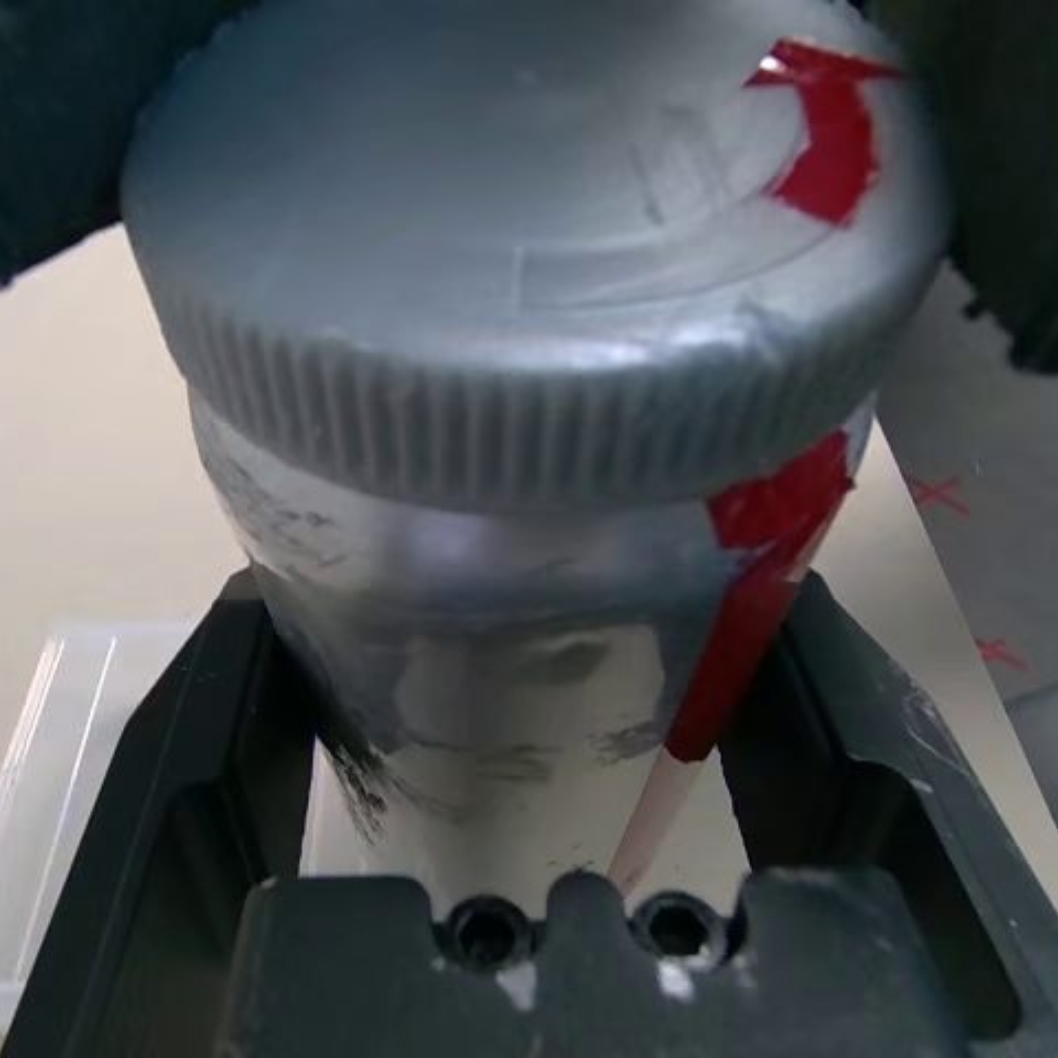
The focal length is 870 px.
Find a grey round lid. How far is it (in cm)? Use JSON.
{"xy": [477, 252], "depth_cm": 5.4}
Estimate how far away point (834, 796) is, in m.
0.077
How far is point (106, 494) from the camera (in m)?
0.299
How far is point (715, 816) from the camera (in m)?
0.220
